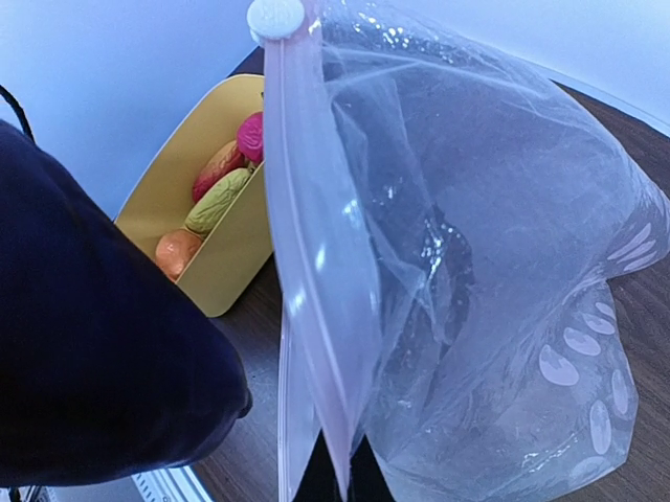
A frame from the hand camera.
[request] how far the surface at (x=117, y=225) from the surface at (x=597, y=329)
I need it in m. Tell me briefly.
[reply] Roughly 0.596 meters in a straight line.
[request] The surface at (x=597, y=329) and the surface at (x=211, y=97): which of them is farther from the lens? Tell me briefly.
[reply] The surface at (x=211, y=97) is farther.
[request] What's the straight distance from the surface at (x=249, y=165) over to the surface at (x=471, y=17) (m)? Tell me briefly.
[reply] It comes to 0.401 meters.
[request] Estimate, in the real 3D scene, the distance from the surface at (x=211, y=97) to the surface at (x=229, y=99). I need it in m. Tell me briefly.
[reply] Roughly 0.027 meters.
